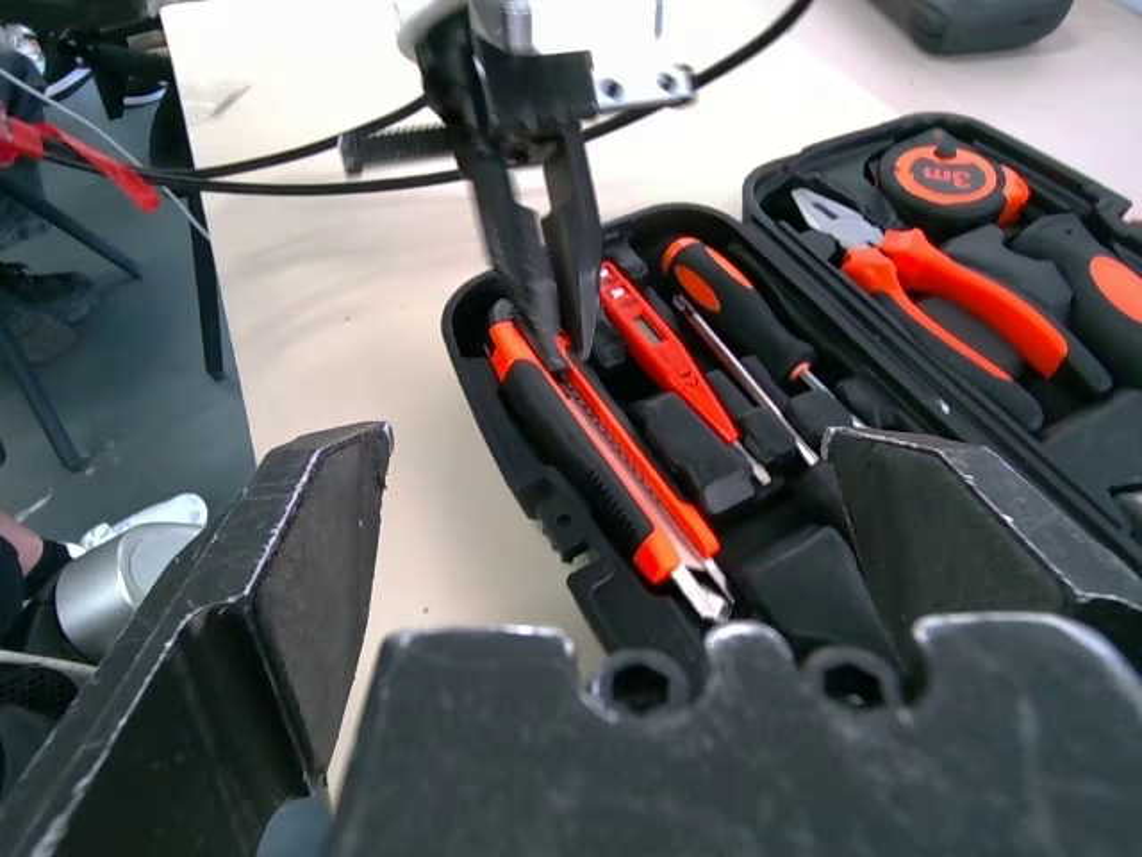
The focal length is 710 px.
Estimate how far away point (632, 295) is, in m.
0.293
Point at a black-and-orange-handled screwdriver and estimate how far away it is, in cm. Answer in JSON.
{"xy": [1108, 290], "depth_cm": 26.8}
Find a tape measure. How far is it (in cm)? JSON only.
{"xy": [941, 186], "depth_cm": 31.5}
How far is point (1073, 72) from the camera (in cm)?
42.2
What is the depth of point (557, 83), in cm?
21.5
